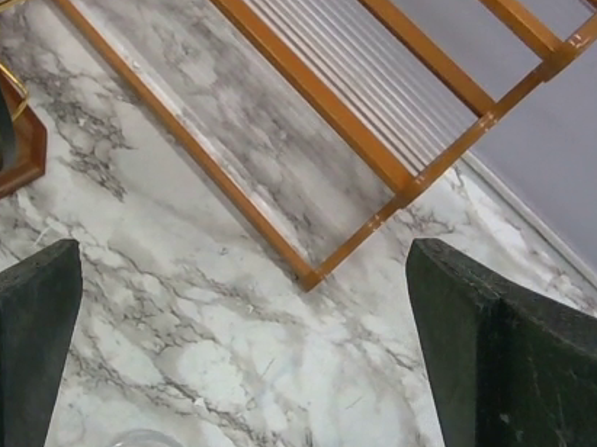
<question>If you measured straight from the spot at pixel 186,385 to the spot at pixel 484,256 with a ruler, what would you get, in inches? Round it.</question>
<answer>13</answer>
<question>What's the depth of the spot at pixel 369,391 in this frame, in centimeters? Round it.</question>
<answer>53</answer>
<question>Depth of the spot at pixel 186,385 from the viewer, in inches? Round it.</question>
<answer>19</answer>
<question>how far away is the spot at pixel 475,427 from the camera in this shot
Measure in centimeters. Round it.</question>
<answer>11</answer>
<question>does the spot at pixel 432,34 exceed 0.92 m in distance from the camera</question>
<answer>Nope.</answer>
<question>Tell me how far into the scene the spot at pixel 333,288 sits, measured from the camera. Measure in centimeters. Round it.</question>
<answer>55</answer>
